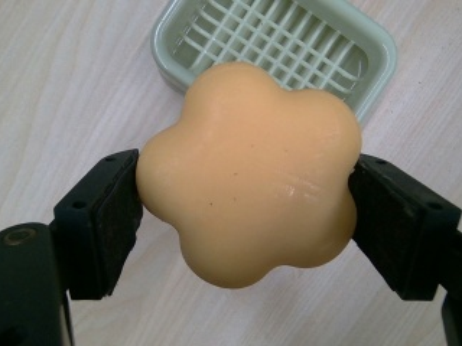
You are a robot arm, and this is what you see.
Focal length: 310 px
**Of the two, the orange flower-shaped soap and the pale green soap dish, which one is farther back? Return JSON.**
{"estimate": "pale green soap dish"}

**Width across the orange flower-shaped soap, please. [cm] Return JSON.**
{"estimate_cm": 5.9}

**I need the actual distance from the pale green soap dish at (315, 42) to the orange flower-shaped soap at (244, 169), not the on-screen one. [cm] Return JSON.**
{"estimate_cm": 14.6}

